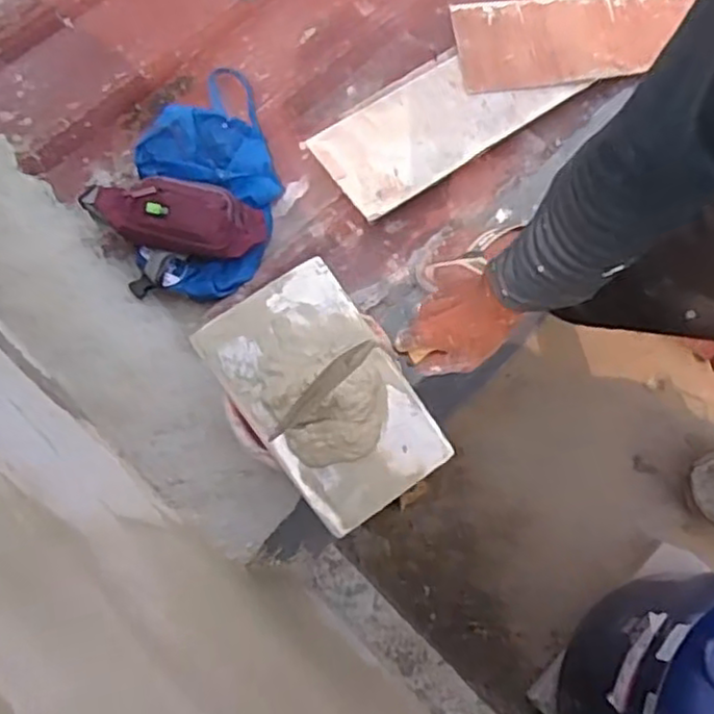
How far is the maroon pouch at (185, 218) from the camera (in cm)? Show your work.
Endpoints: (79, 201), (268, 231)
Actual size ≈ 32.1 cm
Apparent size = √((268 - 79)² + (231 - 201)²) = 191 px
Focal length ≈ 720 px
Depth = focal length · actual size / apparent size = 720 · 32.1 / 191 = 121.0 cm
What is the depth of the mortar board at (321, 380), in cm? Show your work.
Endpoints: (254, 294), (399, 497)
Actual size ≈ 33.1 cm
Apparent size = √((399 - 254)² + (497 - 294)²) = 249 px
Depth = focal length · actual size / apparent size = 720 · 33.1 / 249 = 95.7 cm
